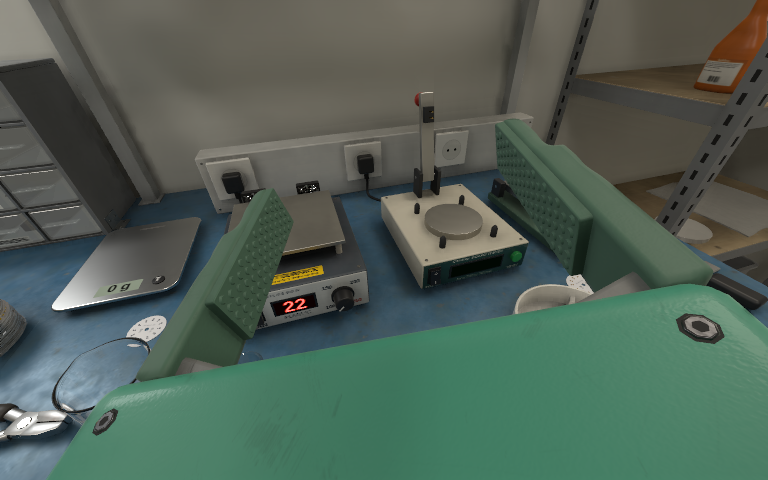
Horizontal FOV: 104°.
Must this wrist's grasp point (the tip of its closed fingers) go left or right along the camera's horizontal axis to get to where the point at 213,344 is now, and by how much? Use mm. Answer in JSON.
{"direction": "left", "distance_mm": 53}

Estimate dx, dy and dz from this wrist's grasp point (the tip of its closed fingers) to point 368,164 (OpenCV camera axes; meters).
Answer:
(-0.034, -0.138, 0.523)

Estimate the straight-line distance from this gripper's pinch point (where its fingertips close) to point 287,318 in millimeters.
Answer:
327

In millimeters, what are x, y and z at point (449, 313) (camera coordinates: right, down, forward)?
(94, 105, 428)

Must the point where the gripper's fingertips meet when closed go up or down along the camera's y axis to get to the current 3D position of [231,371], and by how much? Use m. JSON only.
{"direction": "down", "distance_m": 0.054}

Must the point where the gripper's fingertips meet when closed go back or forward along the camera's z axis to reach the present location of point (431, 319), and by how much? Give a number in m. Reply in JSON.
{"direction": "forward", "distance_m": 0.277}

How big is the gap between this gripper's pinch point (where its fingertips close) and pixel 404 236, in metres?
0.349

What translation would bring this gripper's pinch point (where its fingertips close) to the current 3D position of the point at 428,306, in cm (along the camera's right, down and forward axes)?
(6.6, 12.7, 29.6)

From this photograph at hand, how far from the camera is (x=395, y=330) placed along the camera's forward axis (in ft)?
1.337

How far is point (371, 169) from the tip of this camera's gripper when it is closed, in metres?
0.548

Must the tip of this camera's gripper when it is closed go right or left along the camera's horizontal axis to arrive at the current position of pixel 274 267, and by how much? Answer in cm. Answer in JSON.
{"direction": "left", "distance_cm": 4.7}

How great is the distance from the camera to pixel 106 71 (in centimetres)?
60.8

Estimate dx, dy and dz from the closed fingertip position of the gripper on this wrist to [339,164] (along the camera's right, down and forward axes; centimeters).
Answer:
(-10.1, -14.2, 53.9)

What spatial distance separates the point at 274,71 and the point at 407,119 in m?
0.356

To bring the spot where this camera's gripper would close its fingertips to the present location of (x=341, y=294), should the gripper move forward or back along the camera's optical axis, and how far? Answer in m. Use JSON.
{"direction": "forward", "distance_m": 0.253}

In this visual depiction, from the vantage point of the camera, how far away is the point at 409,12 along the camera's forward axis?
69.9cm

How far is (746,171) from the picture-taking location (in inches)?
50.23

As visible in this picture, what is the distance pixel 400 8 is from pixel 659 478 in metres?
0.864

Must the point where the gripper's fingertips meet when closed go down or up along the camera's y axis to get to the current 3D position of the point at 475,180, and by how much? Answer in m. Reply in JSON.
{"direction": "up", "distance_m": 0.123}

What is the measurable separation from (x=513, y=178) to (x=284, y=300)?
0.340m
